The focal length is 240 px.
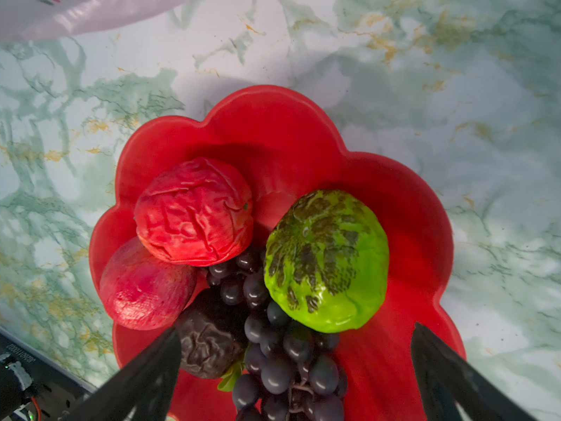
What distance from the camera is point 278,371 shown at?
13.6cm

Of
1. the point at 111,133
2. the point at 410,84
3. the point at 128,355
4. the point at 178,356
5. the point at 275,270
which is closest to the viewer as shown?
the point at 178,356

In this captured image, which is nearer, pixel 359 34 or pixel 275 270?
pixel 275 270

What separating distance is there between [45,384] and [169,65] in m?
0.387

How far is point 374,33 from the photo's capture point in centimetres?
14.7

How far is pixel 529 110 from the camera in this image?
129 millimetres

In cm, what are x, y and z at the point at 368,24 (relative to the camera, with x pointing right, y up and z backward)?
(5.8, 11.5, -14.8)

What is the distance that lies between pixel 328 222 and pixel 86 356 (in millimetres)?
348

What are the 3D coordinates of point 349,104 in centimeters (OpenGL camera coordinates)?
(4.9, 7.0, -16.0)

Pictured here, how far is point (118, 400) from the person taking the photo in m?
0.064

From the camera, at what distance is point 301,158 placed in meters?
0.154

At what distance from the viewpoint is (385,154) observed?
0.518ft

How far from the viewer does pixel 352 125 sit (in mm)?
161

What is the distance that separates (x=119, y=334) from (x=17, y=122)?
0.241 metres

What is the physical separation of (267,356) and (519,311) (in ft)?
0.558

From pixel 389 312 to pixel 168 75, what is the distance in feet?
0.795

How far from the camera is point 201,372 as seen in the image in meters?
0.168

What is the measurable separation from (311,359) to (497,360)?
137 millimetres

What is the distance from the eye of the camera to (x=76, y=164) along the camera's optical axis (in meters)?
0.249

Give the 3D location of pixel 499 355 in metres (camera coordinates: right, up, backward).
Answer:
(0.155, -0.096, -0.158)

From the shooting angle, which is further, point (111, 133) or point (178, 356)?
point (111, 133)

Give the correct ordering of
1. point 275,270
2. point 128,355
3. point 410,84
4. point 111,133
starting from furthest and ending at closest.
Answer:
1. point 111,133
2. point 128,355
3. point 410,84
4. point 275,270

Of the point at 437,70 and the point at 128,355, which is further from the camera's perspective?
the point at 128,355
